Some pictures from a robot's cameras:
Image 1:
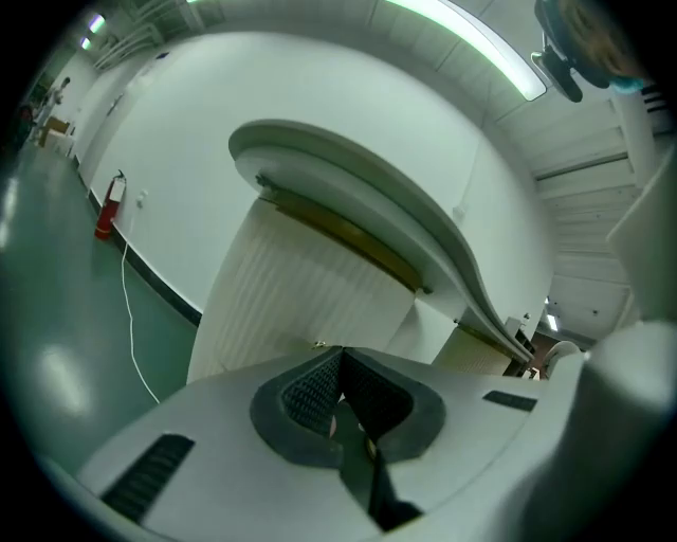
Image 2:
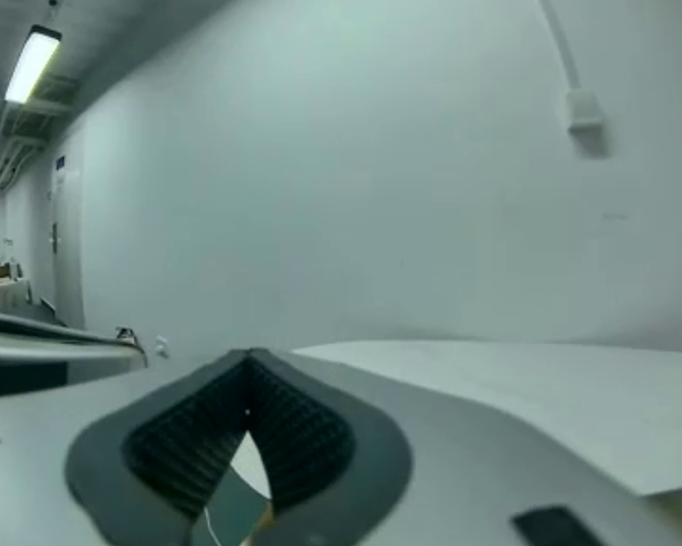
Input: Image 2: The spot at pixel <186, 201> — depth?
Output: 1147 millimeters
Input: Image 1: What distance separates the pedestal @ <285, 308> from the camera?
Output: 173 millimeters
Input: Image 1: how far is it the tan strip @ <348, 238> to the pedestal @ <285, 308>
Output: 107 millimeters
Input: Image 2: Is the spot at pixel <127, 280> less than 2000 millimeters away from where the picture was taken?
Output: yes
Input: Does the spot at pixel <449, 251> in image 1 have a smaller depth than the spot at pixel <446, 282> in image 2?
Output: yes
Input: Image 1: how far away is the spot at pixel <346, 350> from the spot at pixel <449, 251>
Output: 135 millimeters
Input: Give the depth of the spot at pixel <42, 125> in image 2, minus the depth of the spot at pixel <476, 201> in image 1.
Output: 1060 millimeters
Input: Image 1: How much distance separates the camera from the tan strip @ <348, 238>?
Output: 175 millimeters
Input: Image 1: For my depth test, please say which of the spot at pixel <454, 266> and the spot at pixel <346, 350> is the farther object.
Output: the spot at pixel <454, 266>
